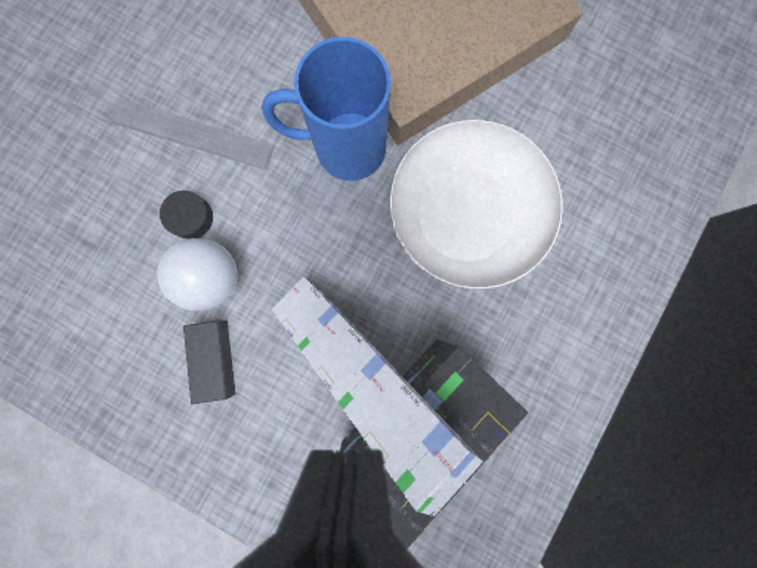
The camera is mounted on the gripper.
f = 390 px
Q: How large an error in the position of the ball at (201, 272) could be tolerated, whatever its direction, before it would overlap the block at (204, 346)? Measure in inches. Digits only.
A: 0.5
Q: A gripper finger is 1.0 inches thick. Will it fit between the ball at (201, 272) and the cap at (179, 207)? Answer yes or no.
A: no
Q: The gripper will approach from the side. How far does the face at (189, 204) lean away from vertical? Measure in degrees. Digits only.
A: 90
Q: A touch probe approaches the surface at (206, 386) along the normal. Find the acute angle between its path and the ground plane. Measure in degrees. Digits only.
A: 90
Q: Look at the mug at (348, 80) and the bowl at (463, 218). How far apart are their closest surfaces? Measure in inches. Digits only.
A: 0.9
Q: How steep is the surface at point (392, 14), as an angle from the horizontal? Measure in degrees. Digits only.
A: 0
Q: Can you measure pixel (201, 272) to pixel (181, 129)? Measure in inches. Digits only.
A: 6.7
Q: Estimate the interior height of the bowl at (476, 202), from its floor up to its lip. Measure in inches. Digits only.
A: 1.5
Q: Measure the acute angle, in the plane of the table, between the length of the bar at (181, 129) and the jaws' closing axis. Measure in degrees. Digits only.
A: 17
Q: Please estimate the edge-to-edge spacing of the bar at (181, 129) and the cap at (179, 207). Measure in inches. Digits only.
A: 1.9
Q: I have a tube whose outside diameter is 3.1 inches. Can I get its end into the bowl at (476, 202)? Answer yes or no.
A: yes
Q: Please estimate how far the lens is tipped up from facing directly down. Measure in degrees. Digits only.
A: 5
